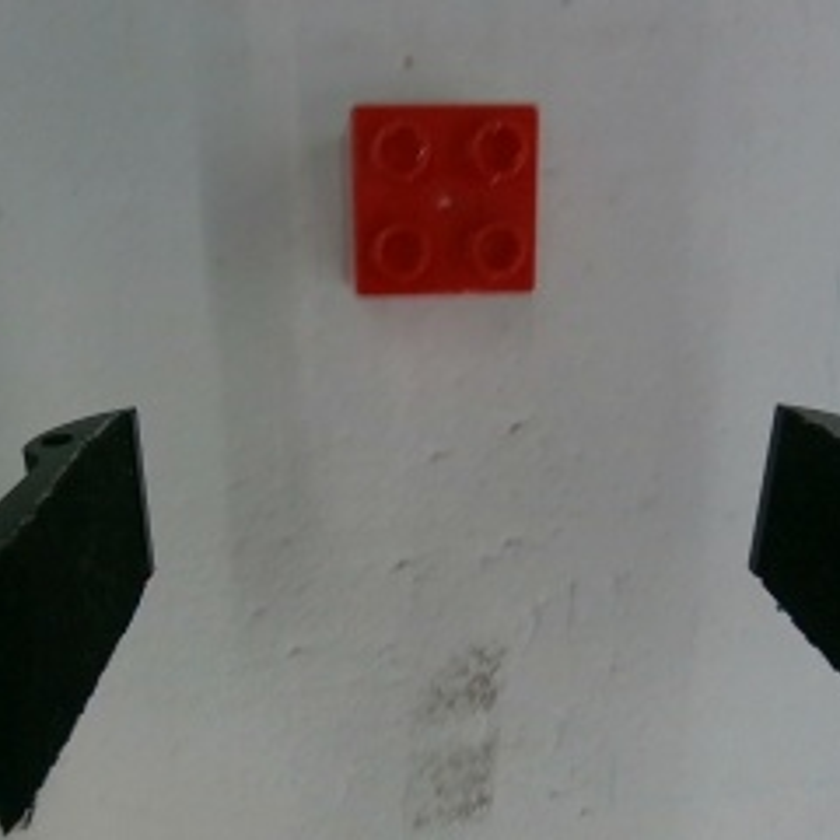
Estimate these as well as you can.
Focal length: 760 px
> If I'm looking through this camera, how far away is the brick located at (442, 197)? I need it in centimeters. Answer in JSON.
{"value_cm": 13.1}
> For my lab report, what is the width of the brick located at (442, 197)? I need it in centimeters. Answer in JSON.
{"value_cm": 3.2}
